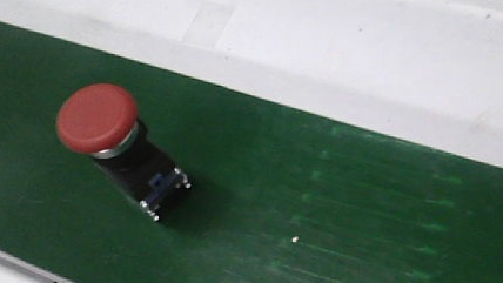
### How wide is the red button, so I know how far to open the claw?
about 1.4 inches

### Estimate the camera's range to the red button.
about 10.2 inches

